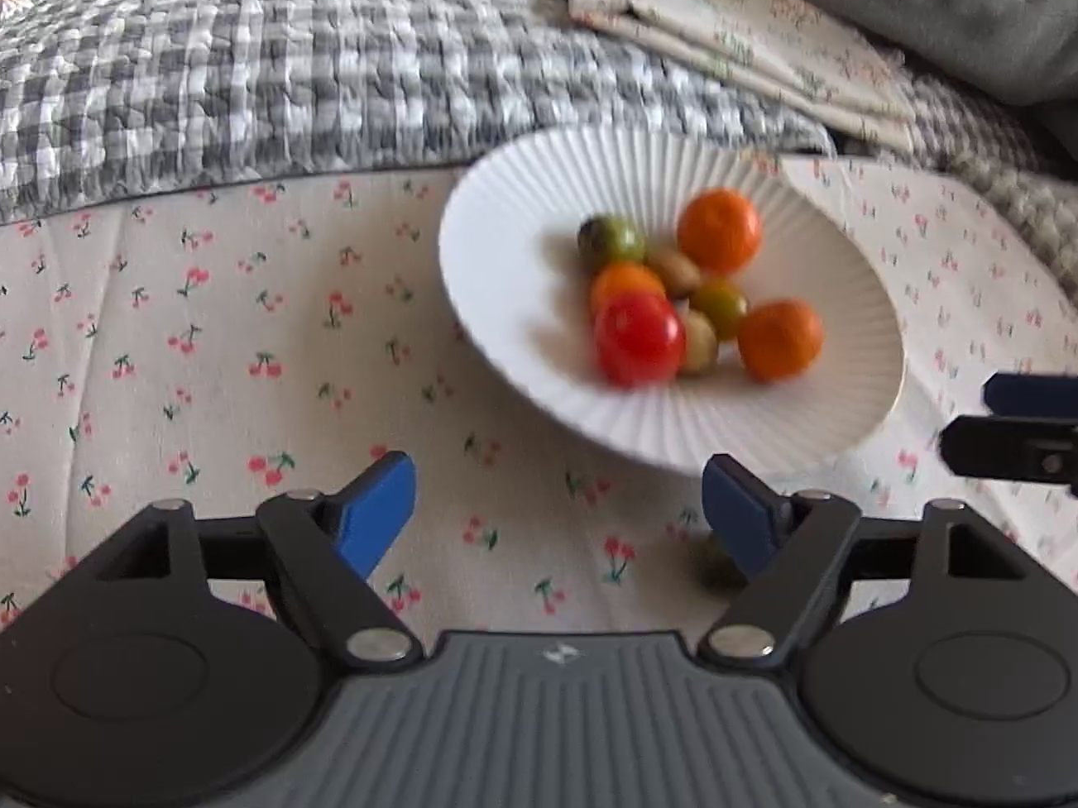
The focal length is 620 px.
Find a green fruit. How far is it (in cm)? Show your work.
Position in the image: (606, 238)
Edges: (578, 249), (641, 233)
Span in the image = √((641 - 578)² + (249 - 233)²) = 65 px
True span ≈ 3.1 cm
Depth = focal length × true span / span in the image = 620 × 3.1 / 65 = 29.6 cm
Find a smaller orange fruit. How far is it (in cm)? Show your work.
Position in the image: (781, 335)
Edges: (771, 302), (790, 376)
Span in the image = √((790 - 771)² + (376 - 302)²) = 76 px
True span ≈ 3.2 cm
Depth = focal length × true span / span in the image = 620 × 3.2 / 76 = 26.1 cm
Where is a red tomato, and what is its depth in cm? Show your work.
Position in the image: (639, 327)
Edges: (633, 293), (647, 383)
Span in the image = √((647 - 633)² + (383 - 293)²) = 91 px
True span ≈ 3.4 cm
Depth = focal length × true span / span in the image = 620 × 3.4 / 91 = 23.2 cm
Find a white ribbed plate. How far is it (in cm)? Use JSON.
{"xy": [515, 279], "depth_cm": 25.8}
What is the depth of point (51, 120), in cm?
24.8
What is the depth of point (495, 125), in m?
0.341
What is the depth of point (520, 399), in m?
0.245
